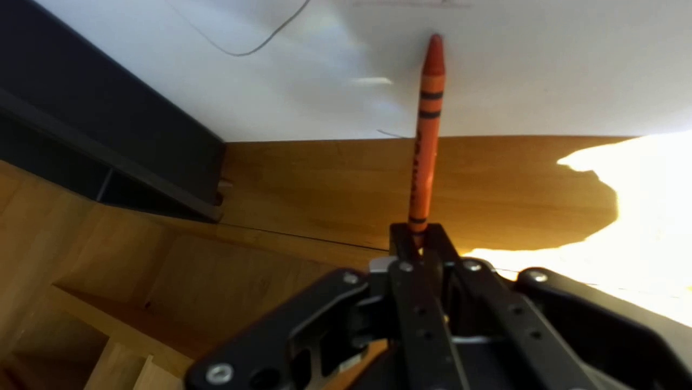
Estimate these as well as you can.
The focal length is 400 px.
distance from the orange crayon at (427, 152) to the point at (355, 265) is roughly 32.3 centimetres
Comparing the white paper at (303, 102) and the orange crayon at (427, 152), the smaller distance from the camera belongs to the orange crayon.
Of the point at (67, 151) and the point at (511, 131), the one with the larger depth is the point at (67, 151).
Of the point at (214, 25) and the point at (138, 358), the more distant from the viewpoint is the point at (138, 358).
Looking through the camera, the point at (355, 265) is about 44.1 centimetres away.
